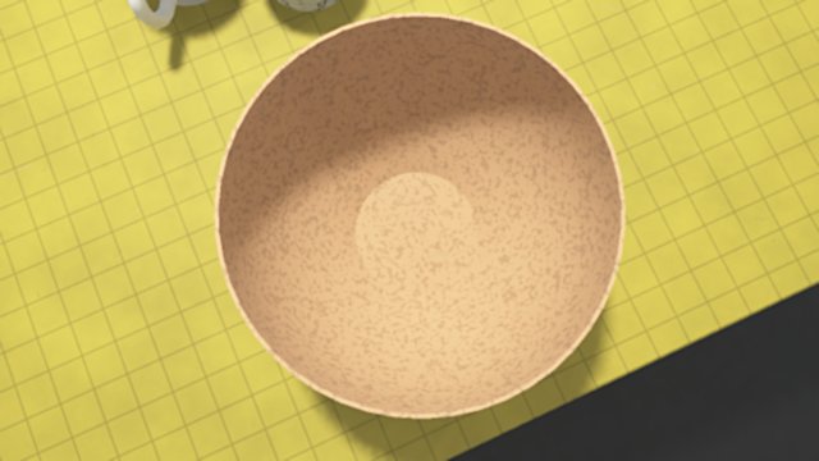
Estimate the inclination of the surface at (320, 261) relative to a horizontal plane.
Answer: about 47°
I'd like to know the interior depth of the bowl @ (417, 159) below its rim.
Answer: about 4.2 inches
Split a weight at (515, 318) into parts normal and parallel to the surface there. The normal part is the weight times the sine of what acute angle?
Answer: about 33°
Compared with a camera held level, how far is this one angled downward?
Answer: about 83°
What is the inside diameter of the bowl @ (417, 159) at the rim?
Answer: about 7.8 inches
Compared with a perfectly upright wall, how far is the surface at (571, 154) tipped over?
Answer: about 14°
